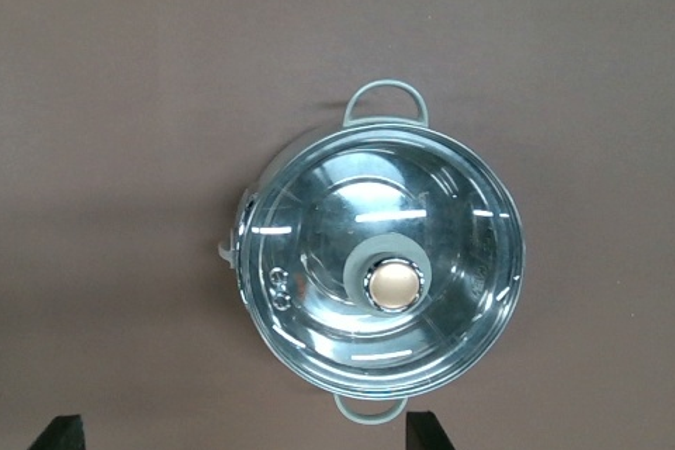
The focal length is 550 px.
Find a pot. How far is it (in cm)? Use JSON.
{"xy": [373, 249], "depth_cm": 42.4}
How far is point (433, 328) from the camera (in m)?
0.517
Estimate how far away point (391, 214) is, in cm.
56.1
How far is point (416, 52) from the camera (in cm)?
55.4
